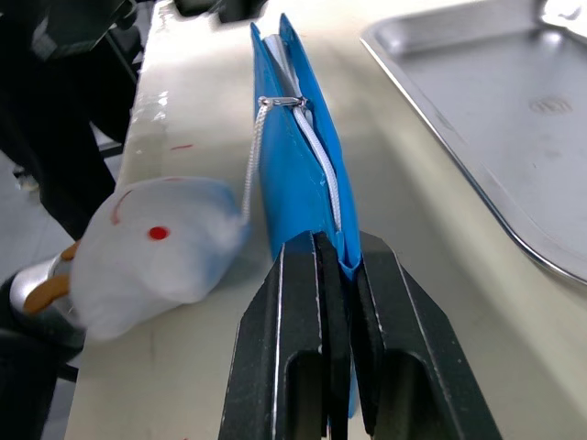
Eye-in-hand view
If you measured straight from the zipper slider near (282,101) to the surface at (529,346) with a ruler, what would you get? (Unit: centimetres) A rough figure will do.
It comes to 14 centimetres.
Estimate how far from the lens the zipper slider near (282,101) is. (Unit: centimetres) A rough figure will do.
Somewhere near 14 centimetres.
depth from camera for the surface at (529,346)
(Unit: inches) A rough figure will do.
Roughly 5 inches from the viewpoint.
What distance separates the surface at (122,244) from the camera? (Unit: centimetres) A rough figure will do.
I'd estimate 14 centimetres.
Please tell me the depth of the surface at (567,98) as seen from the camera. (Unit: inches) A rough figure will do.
That's 10 inches.
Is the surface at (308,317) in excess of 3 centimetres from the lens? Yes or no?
Yes
